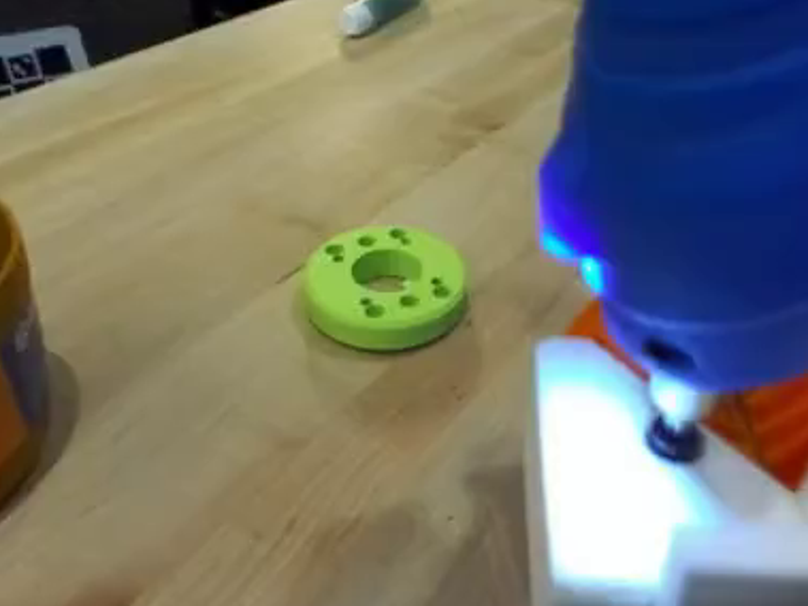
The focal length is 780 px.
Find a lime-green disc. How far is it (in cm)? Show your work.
Position in the image: (384, 272)
Edges: (305, 289), (465, 289)
Apparent size = 465 − 305 = 160 px
Real size ≈ 8.3 cm
Distance = focal length × real size ÷ apparent size = 780 × 8.3 ÷ 160 = 40.5 cm
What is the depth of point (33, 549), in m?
0.30
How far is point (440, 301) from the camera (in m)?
0.40
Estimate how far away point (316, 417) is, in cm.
36.2
